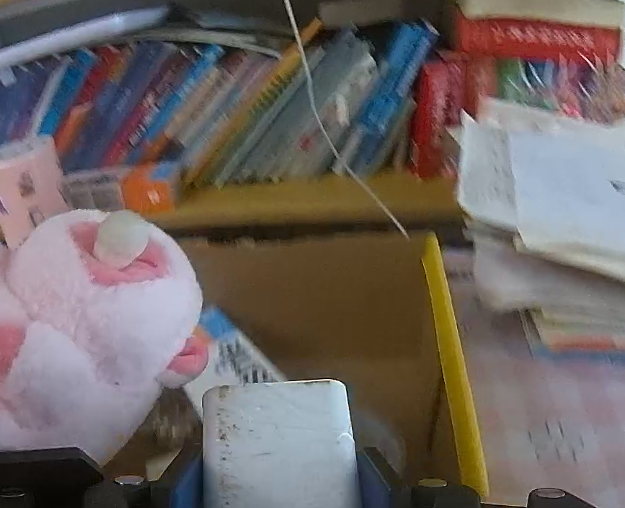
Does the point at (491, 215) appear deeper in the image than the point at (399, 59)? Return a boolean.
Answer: false
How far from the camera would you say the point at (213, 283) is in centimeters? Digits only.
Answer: 41.0
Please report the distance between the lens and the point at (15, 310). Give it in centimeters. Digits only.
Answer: 11.5
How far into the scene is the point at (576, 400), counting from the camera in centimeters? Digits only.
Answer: 39.3
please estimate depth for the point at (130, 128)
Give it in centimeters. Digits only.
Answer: 61.2
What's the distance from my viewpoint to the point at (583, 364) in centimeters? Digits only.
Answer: 42.7
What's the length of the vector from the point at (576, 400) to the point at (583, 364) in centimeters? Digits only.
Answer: 4.6
